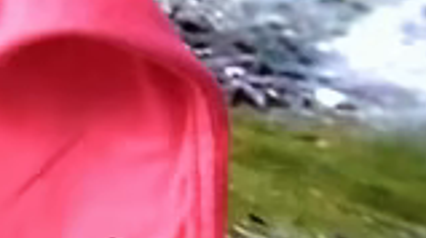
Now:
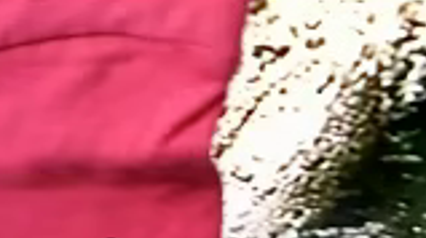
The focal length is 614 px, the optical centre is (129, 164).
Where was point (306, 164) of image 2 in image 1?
out of view
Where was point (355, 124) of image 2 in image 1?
out of view
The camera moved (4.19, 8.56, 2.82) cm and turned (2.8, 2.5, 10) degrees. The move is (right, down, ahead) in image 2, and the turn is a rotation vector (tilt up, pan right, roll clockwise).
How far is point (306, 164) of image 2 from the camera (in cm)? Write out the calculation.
In image 1: out of view, so can't triangulate
Estimated depth ≈ 16.5 cm
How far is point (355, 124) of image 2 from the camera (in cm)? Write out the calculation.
In image 1: out of view, so can't triangulate
Estimated depth ≈ 15.6 cm
